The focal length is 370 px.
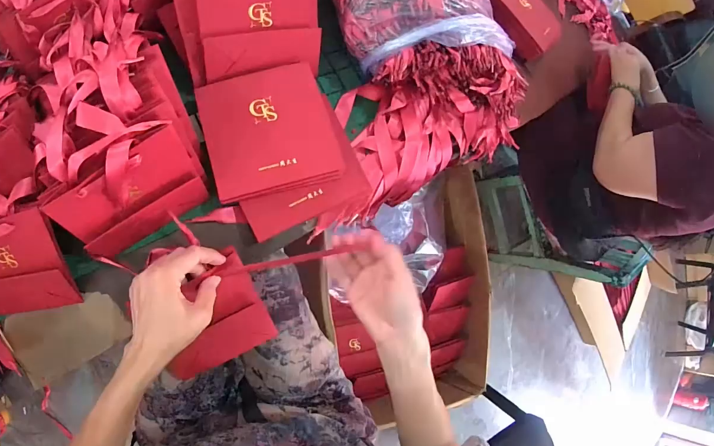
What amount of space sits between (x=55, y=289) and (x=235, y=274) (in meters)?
0.21

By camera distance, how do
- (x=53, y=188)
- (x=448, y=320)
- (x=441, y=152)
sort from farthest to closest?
(x=448, y=320), (x=441, y=152), (x=53, y=188)

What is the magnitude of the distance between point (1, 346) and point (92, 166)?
310mm

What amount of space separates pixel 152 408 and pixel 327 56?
546mm

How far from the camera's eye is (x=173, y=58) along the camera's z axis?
369mm

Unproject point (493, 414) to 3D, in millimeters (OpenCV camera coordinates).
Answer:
(529, 660, 1118)

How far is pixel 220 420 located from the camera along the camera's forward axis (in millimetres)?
423

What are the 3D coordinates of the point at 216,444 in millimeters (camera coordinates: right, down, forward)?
(-138, 236, 312)

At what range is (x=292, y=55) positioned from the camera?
39.4cm

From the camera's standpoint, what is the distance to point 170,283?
0.29 metres

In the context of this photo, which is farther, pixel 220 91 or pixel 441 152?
pixel 441 152

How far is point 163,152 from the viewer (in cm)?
28.2

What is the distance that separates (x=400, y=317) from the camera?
1.183ft

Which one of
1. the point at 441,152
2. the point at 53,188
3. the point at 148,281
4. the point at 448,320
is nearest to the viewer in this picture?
the point at 53,188

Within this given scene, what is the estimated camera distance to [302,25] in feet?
1.26

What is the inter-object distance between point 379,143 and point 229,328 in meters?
0.29

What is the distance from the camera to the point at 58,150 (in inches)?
8.72

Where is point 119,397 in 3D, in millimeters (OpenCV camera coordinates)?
(-212, 163, 255)

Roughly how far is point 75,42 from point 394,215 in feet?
2.12

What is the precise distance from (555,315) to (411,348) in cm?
114.3

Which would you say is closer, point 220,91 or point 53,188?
point 53,188

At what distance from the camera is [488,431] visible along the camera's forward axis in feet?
3.34

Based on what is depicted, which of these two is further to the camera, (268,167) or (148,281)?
(268,167)
